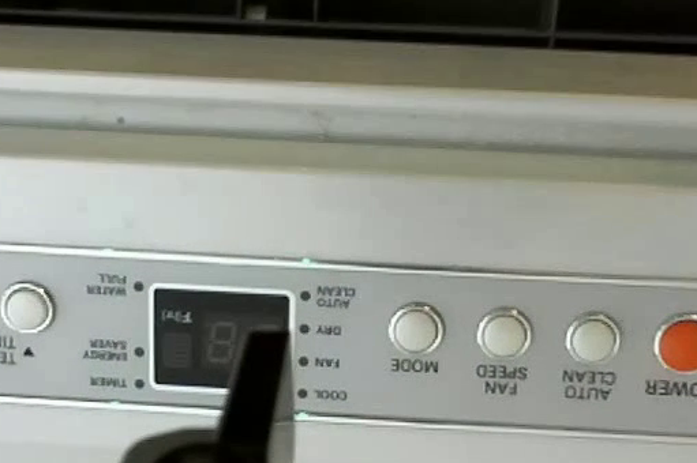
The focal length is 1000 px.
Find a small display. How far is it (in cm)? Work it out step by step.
Pixel: (205, 319)
Edges: (217, 388), (222, 290)
Span in pixels = sqrt((222 - 217)**2 + (388 - 290)**2) = 98 px
Real span ~ 3.0 cm
Distance from the camera = focal length * real span / span in pixels = 1000 * 3.0 / 98 = 30.6 cm
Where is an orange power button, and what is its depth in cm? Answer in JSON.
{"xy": [684, 335], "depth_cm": 28.7}
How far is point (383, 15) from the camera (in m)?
0.335
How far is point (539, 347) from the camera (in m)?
0.290
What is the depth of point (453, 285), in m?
0.287
